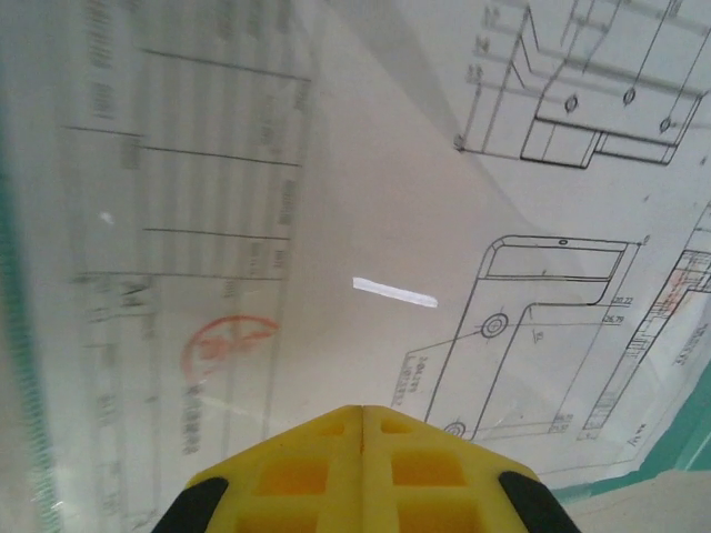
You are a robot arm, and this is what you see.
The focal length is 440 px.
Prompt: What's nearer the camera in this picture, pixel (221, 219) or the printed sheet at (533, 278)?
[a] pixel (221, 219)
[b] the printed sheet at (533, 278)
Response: a

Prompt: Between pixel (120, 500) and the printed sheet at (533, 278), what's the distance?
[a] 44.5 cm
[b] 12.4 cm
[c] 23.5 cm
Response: b

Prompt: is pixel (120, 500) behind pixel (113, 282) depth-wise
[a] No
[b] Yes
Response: b

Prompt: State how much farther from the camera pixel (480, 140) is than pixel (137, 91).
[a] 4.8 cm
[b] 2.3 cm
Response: b

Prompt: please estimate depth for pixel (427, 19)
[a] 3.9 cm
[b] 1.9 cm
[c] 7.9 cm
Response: c

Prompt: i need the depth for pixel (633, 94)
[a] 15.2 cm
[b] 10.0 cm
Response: b

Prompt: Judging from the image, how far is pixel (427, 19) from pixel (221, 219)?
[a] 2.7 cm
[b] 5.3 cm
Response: b

